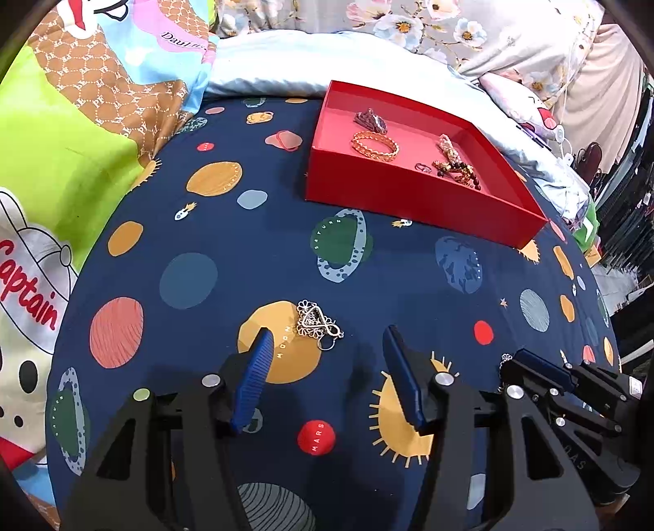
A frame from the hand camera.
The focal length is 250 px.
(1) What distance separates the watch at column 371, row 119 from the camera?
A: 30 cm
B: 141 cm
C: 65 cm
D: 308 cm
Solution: A
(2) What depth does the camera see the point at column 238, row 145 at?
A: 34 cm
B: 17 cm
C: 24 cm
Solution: C
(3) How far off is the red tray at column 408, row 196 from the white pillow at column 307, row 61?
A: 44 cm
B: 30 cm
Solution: A
